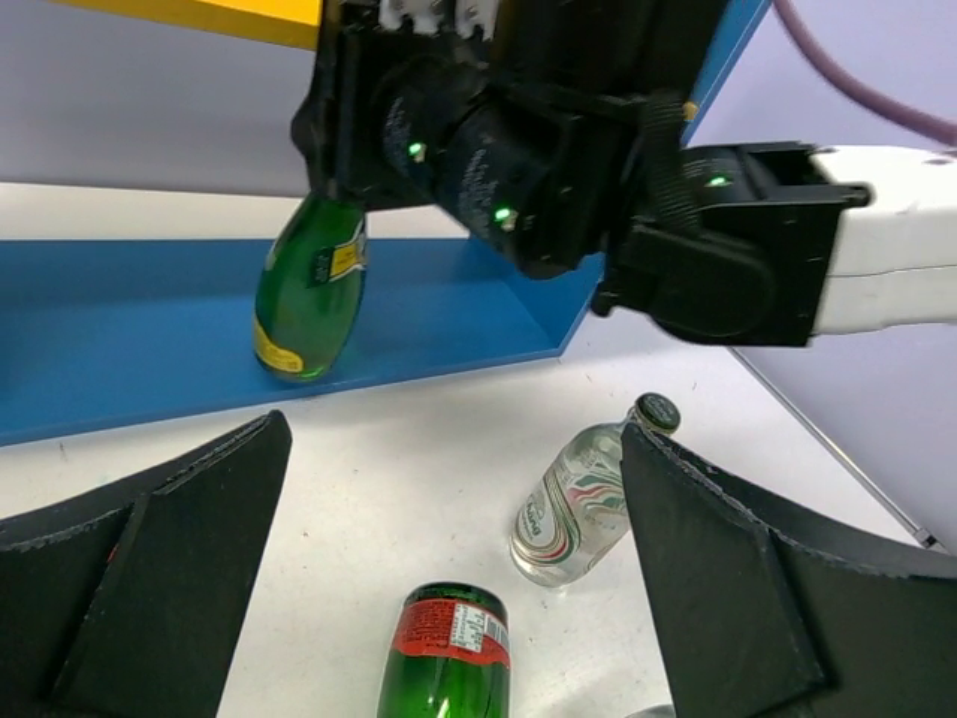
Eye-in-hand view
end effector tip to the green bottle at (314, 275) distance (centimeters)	24
